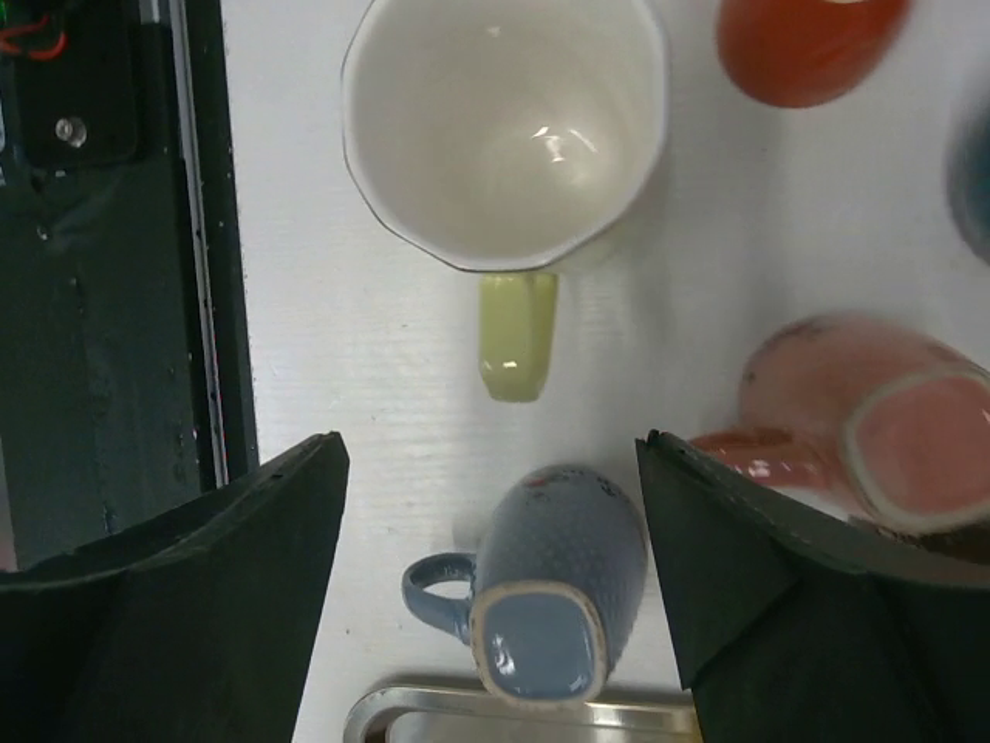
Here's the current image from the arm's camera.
Turn this picture through a full turn: is the red mug at (860, 410) then on the right or left of it? Return JSON.
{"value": "right"}
If the gripper moves right in the camera's view, relative to the red mug at (860, 410) is it heading toward it or away from it? Return JSON.
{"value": "toward it"}
